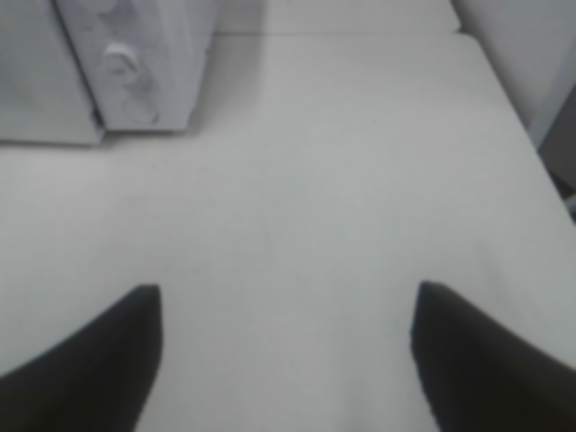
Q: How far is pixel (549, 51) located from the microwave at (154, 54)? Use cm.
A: Close to 44.8cm.
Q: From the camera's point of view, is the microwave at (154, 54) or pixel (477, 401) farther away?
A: The microwave at (154, 54) is further.
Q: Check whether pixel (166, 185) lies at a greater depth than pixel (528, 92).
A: Nope.
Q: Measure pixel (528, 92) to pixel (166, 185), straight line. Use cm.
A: Somewhere around 46.0cm.
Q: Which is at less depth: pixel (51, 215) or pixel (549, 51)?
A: pixel (51, 215)
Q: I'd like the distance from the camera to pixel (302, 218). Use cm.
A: About 45.3cm from the camera.
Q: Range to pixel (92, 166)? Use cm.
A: The camera is 50.8cm from pixel (92, 166).
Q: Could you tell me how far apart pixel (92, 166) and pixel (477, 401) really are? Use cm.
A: Around 49.8cm.
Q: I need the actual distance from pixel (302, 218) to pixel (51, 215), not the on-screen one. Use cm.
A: approx 25.5cm
